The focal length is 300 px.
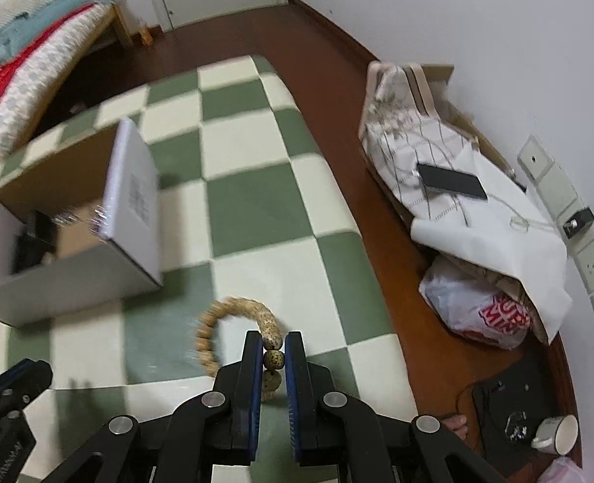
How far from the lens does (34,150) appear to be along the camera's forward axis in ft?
1.02

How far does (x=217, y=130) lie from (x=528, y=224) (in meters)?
0.55

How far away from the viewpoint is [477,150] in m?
0.61

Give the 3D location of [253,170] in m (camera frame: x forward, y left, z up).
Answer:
(0.247, 0.036, 0.060)

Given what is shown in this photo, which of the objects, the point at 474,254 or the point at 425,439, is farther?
the point at 474,254

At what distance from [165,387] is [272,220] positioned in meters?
0.14

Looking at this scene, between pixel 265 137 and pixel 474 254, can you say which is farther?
pixel 474 254

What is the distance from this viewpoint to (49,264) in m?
0.13

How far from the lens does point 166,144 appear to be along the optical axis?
0.899 feet

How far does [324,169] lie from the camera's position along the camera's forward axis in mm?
248

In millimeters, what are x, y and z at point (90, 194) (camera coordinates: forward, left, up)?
(236, 195, 49)

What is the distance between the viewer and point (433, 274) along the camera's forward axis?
597 millimetres

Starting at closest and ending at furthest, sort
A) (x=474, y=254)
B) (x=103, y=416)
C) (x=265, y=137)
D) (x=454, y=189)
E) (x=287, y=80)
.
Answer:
(x=103, y=416) → (x=265, y=137) → (x=474, y=254) → (x=454, y=189) → (x=287, y=80)

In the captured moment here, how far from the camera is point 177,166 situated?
0.26 m

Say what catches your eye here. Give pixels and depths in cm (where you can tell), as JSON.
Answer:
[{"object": "wooden bead bracelet", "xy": [236, 318]}, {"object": "plastic bag", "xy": [480, 308], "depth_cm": 47.7}, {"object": "box", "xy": [80, 269], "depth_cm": 14.7}, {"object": "phone", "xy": [451, 181], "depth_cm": 53.9}, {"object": "cup", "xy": [559, 435]}]

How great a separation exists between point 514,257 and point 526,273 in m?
0.03

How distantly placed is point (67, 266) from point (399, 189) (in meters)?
0.58

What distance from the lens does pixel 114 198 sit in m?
0.15
